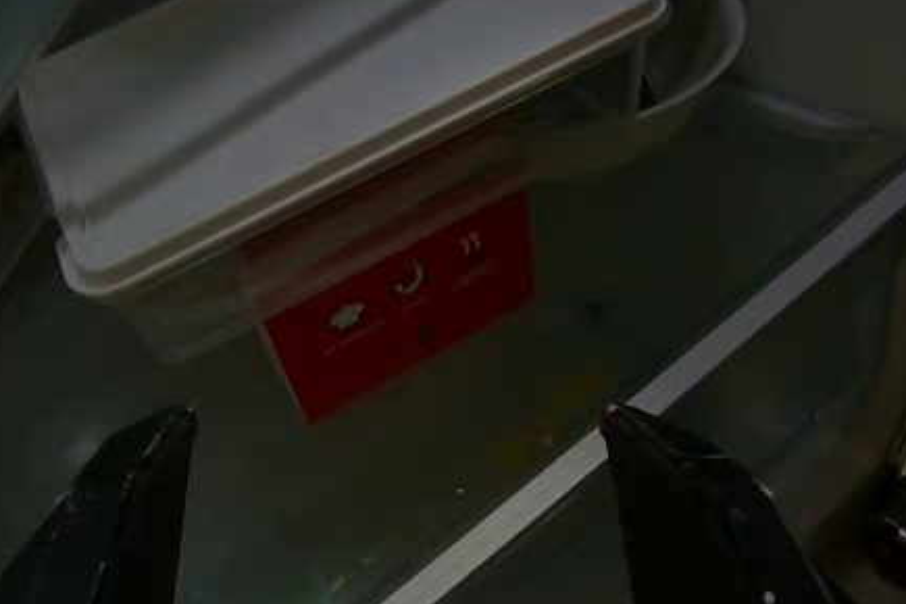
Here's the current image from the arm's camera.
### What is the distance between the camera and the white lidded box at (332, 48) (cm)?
28.6 centimeters.

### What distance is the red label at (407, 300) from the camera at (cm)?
It's 31.2 centimeters away.

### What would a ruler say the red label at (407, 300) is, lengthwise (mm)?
It's about 107 millimeters long.

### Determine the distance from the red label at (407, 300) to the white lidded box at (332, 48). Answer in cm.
That's roughly 9.2 centimeters.

